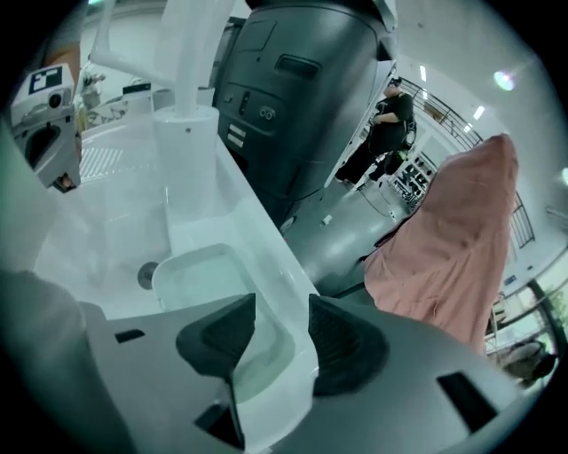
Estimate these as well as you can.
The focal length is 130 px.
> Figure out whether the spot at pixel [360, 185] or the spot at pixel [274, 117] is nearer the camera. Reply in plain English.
It's the spot at pixel [274, 117].
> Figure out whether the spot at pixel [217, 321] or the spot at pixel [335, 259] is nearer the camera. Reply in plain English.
It's the spot at pixel [217, 321].
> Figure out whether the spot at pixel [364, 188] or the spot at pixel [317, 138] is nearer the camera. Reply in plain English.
It's the spot at pixel [317, 138].
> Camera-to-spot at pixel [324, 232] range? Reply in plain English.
About 94.0 cm.
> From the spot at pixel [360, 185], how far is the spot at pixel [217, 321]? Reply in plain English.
Around 217.4 cm, point to point.
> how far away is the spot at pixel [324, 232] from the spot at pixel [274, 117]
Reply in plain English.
Straight line: 77.6 cm.
